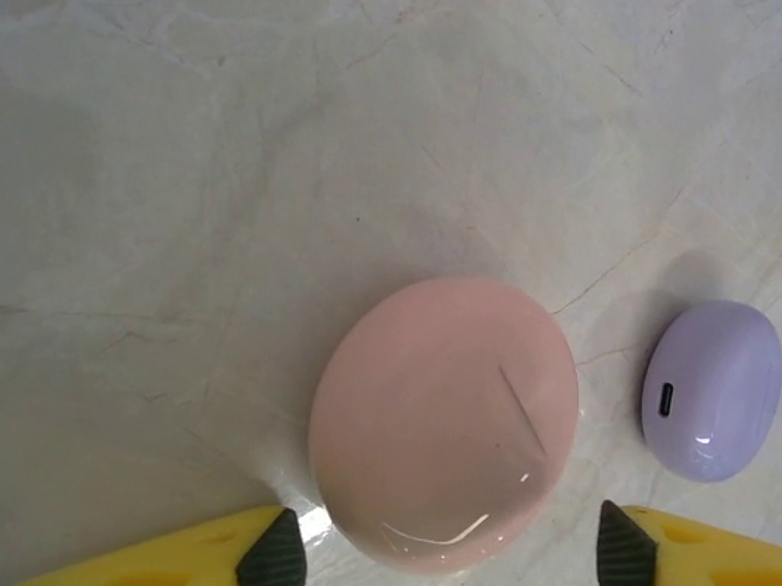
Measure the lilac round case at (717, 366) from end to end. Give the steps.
True size ≈ 4.6 cm
Endpoints: (690, 477), (733, 303)
Size in pixels = √((733 − 690)² + (477 − 303)²) = 179 px
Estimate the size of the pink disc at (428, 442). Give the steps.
True size ≈ 4.6 cm
Endpoints: (357, 547), (528, 297)
Size in pixels = √((528 − 357)² + (547 − 297)²) = 303 px
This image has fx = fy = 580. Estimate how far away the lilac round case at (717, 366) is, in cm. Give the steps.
Distance from the camera = focal length × true size / size in pixels = 580 × 4.6 / 179 = 14.9 cm
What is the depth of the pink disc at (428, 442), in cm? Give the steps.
Distance from the camera = focal length × true size / size in pixels = 580 × 4.6 / 303 = 8.8 cm
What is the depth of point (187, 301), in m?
0.076
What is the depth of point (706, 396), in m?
0.139
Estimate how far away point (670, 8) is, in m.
0.129
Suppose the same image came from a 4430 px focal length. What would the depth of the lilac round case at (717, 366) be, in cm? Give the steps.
Distance from the camera = focal length × true size / size in pixels = 4430 × 4.6 / 179 = 113.8 cm
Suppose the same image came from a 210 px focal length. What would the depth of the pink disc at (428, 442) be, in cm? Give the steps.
Distance from the camera = focal length × true size / size in pixels = 210 × 4.6 / 303 = 3.2 cm
